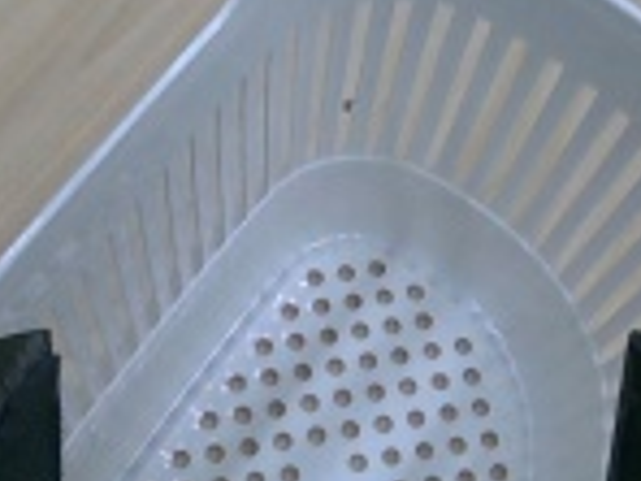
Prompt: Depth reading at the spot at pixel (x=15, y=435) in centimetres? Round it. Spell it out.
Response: eight centimetres

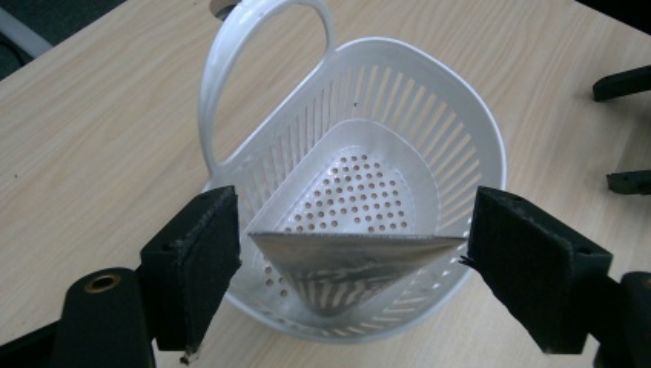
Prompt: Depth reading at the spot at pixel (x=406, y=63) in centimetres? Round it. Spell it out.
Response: nineteen centimetres

